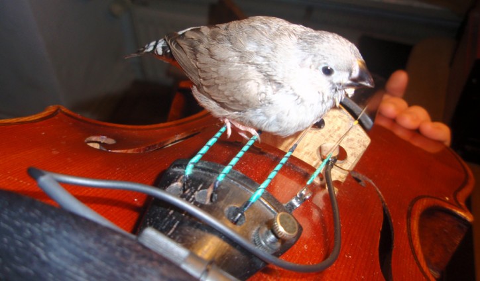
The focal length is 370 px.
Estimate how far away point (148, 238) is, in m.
0.120
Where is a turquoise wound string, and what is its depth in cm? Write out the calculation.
Pixel: (233, 162)
Edge pixels: (213, 191), (256, 135)
Size in pixels = sqrt((256 - 213)^2 + (191 - 135)^2) = 71 px
Real size ≈ 3.0 cm
Depth = focal length * real size / size in pixels = 370 * 3.0 / 71 = 15.6 cm
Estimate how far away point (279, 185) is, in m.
0.218
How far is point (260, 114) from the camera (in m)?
0.196
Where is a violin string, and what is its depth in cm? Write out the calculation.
Pixel: (269, 177)
Edge pixels: (234, 222), (310, 126)
Size in pixels = sqrt((310 - 234)^2 + (222 - 126)^2) = 122 px
Real size ≈ 5.3 cm
Depth = focal length * real size / size in pixels = 370 * 5.3 / 122 = 16.1 cm
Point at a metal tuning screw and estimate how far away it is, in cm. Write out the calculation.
Pixel: (276, 232)
Edge pixels: (257, 246), (295, 219)
Size in pixels = sqrt((295 - 257)^2 + (246 - 219)^2) = 47 px
Real size ≈ 1.8 cm
Depth = focal length * real size / size in pixels = 370 * 1.8 / 47 = 14.2 cm
